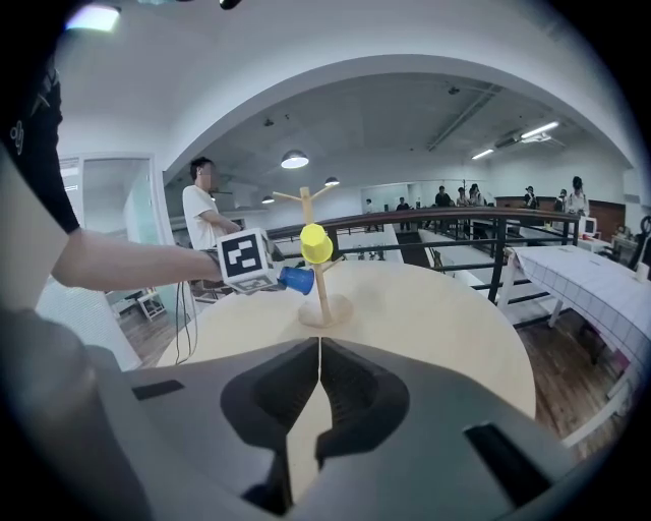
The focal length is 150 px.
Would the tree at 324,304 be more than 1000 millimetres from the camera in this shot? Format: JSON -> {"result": false}
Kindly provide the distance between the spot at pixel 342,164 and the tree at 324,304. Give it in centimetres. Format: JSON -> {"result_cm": 567.3}
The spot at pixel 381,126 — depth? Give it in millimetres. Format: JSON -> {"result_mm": 3205}
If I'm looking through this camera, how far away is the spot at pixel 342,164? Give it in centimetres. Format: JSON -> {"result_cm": 481.9}
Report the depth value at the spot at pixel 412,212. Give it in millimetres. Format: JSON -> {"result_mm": 874}
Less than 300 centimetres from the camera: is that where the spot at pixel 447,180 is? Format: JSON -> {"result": false}
